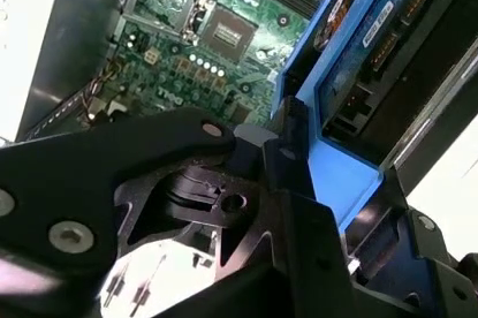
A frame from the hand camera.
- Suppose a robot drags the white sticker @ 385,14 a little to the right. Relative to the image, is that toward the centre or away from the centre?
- away from the centre
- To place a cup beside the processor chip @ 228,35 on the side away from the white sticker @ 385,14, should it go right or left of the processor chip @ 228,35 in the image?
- left
